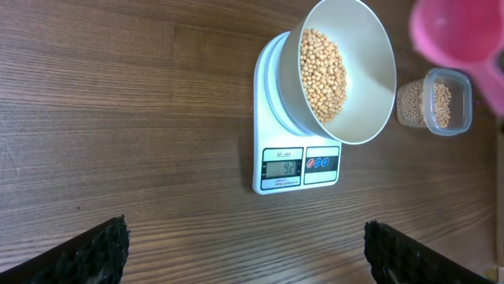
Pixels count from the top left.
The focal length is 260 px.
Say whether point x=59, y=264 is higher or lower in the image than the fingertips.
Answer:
lower
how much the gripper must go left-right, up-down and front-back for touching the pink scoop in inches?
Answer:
right by 6.6, up by 2.6, forward by 6.3
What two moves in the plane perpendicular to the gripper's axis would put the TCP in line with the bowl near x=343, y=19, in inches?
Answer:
right by 4.5, up by 2.8
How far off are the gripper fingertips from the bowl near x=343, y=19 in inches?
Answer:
12.3
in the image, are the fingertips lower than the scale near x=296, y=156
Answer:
yes
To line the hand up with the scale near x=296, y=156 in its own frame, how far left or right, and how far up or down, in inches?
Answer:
right by 2.4, down by 3.9
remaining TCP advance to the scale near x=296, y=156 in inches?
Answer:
9.3
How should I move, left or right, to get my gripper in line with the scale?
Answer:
right
